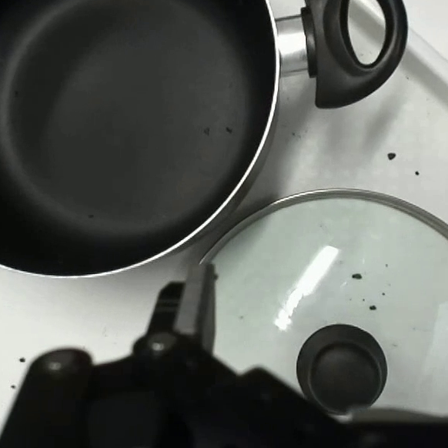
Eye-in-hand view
**Question:** Does the round black knob at [340, 356] span less than 25 millimeters in width?
1) No
2) Yes
**Answer:** 1

**Question:** From the round black knob at [340, 356] to the lid at [364, 310]: what is the 3D move in camera-relative left/right, up/down and forward/back?
1) left by 25 millimeters; down by 22 millimeters; forward by 51 millimeters
2) right by 25 millimeters; down by 22 millimeters; forward by 51 millimeters
3) left by 25 millimeters; up by 22 millimeters; forward by 51 millimeters
4) right by 25 millimeters; up by 22 millimeters; forward by 51 millimeters
**Answer:** 4

